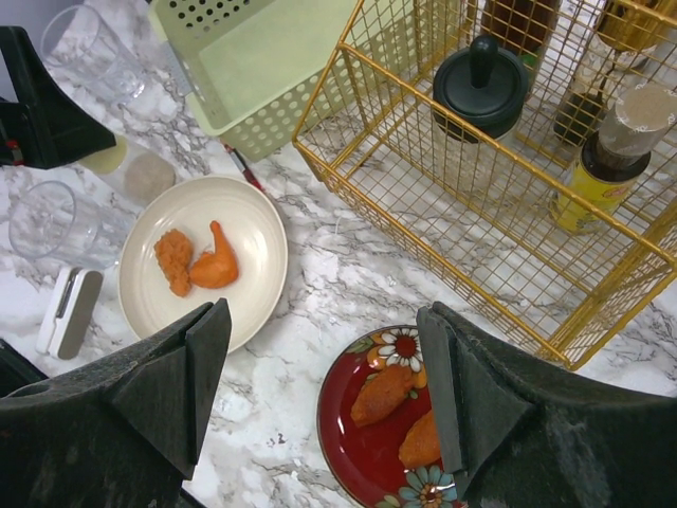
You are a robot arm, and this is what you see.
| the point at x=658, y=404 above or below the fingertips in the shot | below |
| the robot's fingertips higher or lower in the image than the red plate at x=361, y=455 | higher |
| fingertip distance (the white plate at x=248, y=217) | 33 centimeters |
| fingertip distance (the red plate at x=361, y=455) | 26 centimeters |
